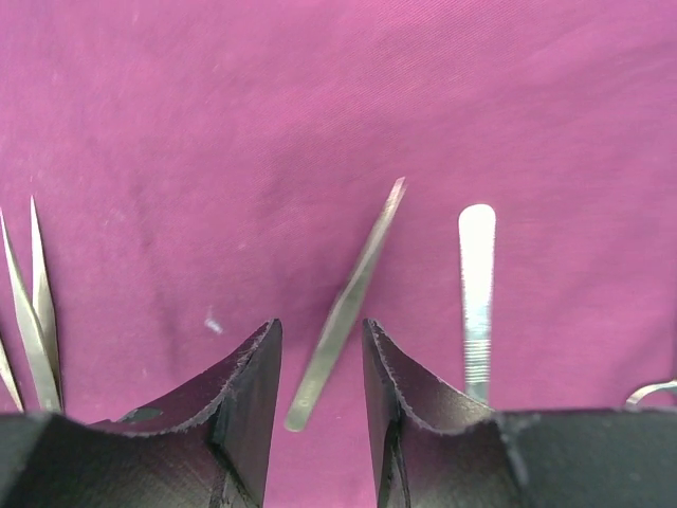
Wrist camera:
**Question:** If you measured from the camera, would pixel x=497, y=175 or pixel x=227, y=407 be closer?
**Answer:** Pixel x=227, y=407 is nearer the lens.

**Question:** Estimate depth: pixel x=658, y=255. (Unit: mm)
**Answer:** Looks like 168 mm.

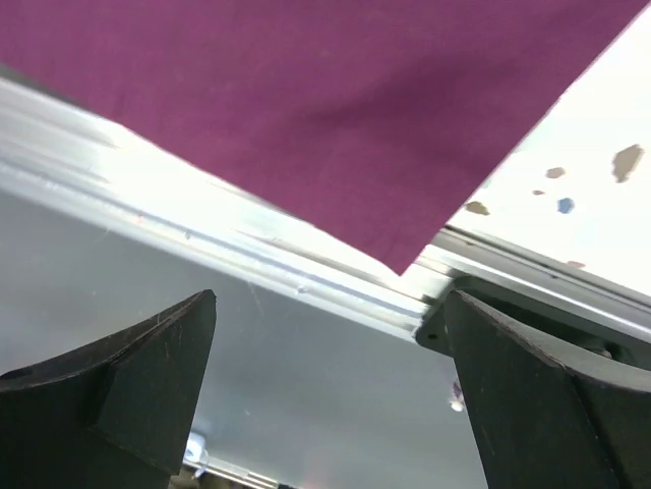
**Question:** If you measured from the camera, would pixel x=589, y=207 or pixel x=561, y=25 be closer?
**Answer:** Pixel x=561, y=25 is nearer the lens.

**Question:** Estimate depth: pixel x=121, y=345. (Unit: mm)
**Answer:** Looks like 90 mm.

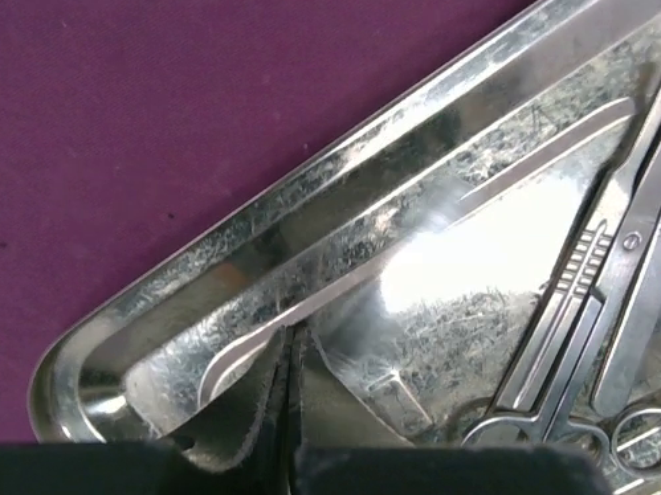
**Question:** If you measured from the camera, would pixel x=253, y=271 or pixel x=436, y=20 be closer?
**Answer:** Pixel x=436, y=20 is nearer the lens.

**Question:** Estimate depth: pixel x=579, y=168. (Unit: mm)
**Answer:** Looks like 137 mm.

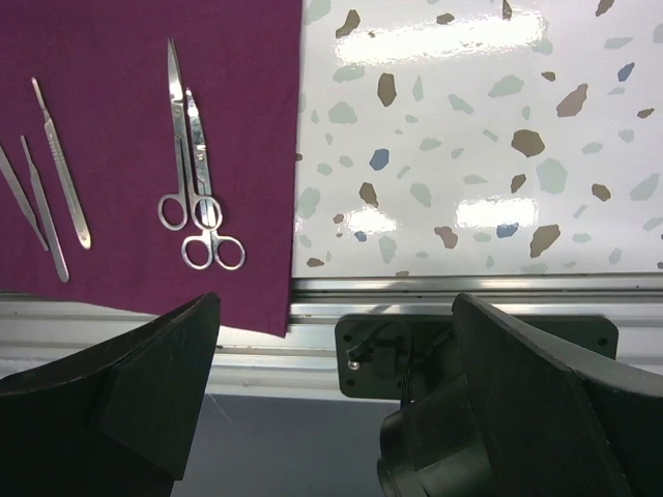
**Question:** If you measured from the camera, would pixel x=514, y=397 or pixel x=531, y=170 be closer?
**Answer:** Pixel x=514, y=397 is nearer the lens.

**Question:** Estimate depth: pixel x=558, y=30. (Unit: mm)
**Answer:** Looks like 241 mm.

